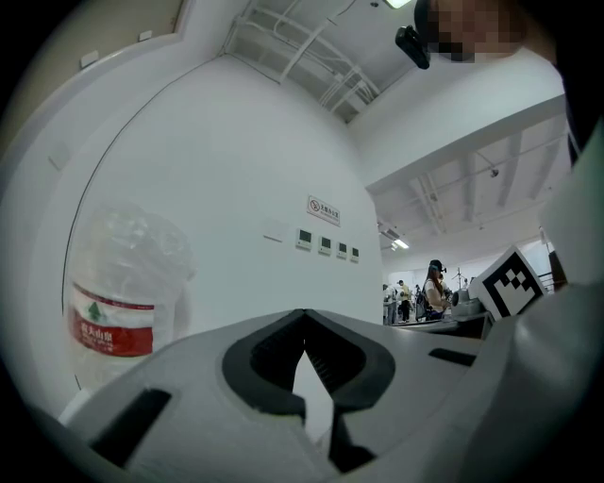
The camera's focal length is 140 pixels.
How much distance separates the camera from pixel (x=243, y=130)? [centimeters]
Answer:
60.7 centimeters.
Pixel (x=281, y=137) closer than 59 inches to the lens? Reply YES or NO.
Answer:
YES.
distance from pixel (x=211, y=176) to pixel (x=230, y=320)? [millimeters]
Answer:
537 millimeters.
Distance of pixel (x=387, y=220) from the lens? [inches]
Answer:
163.3 inches.
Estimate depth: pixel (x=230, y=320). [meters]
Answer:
0.414 meters.
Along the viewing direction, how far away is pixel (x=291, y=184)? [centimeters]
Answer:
70.5 centimeters.
